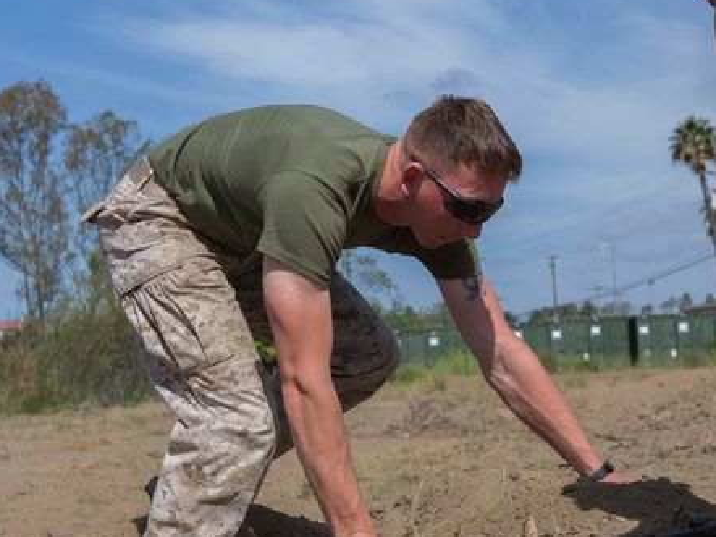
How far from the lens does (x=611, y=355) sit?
29.9 meters

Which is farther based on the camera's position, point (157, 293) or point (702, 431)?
point (702, 431)

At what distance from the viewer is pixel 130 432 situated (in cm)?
1112

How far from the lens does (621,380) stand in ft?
47.0

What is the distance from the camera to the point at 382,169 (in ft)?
10.3

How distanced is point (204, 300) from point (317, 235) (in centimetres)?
62

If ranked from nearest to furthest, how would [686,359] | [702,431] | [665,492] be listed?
[665,492] < [702,431] < [686,359]

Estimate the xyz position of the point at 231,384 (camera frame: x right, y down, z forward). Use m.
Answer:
(-0.35, 0.32, 3.28)

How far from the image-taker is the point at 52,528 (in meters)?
4.66

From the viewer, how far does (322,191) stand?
9.76 ft

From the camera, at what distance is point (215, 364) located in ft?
10.8

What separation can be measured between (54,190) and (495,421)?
907 inches

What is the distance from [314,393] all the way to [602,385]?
10737 mm

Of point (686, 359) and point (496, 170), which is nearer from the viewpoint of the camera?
point (496, 170)

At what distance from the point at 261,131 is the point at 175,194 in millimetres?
418

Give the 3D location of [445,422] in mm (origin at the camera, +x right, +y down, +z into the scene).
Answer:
(792, 1402, 10658)

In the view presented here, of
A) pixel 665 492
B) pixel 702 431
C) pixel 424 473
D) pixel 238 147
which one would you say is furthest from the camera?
pixel 702 431

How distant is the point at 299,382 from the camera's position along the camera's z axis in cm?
283

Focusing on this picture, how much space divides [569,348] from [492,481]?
27.5 m

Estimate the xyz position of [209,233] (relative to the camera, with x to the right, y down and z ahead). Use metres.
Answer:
(-0.45, -0.10, 3.56)

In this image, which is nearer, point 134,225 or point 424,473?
point 134,225

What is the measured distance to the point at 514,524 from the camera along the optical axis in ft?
9.23

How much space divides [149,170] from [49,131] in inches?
1138
